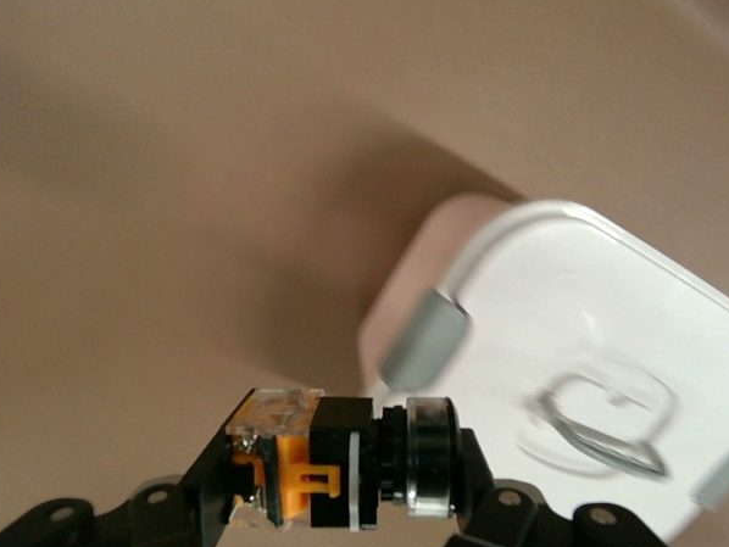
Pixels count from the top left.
camera to point <524, 94> distance pls
[1] 24.0 cm [2] 14.8 cm [3] 39.1 cm
3
Less than 70 cm between the lens and point <101, 428>?
[1] No [2] Yes
2
Depth estimate for point <166, 512>, please.
[1] 10.5 cm [2] 16.3 cm [3] 25.3 cm [4] 39.3 cm
1
what's the real distance point <166, 512> to point <485, 480>
[1] 12.4 cm [2] 7.7 cm [3] 4.8 cm
2
Give me the depth of point <485, 480>.
[1] 70.8 cm [2] 21.7 cm [3] 12.0 cm [4] 39.2 cm
3
the depth at point <343, 501>?
[1] 7.3 cm [2] 12.6 cm
2
Please determine how far apart point <101, 428> and point <536, 336> are.
[1] 40.1 cm [2] 70.2 cm [3] 22.9 cm
1
What depth would a depth sensor at the camera report for point <536, 336>?
[1] 91.9 cm [2] 29.5 cm [3] 43.1 cm [4] 62.9 cm
2
